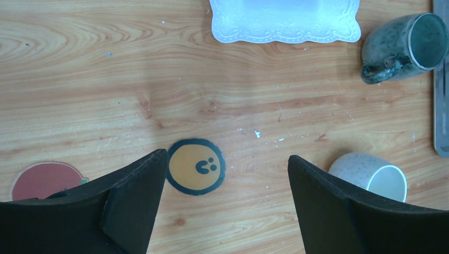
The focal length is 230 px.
The horizontal offset in the image from the tool tip to the grey mug at pixel (x=406, y=46) is 9.6 inches right.
As far as I can tell, the grey mug at pixel (x=406, y=46) is 12.4 inches from the camera.
